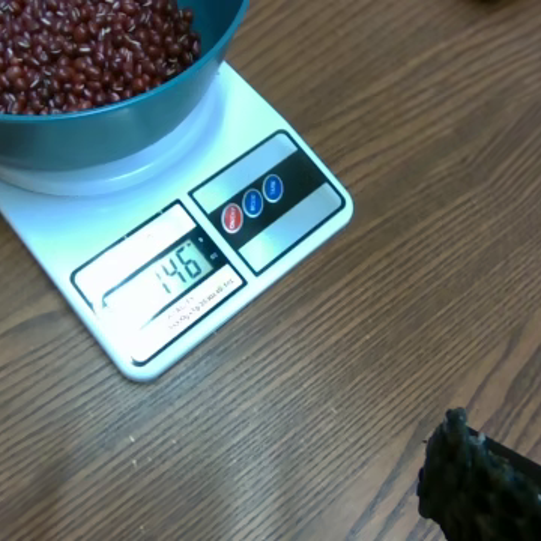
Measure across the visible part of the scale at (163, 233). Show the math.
Physical size ≈ 15.0 cm
Edges: (42, 267), (262, 99)
Apparent size = √((262 - 42)² + (267 - 99)²) = 277 px
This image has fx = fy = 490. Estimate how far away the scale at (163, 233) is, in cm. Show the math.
Depth = focal length · physical size / apparent size = 490 · 15.0 / 277 = 26.5 cm
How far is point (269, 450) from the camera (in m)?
0.229
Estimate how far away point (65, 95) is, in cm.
22.7
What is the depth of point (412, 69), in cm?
31.9
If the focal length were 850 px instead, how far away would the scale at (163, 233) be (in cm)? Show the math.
Depth = focal length · physical size / apparent size = 850 · 15.0 / 277 = 46.0 cm
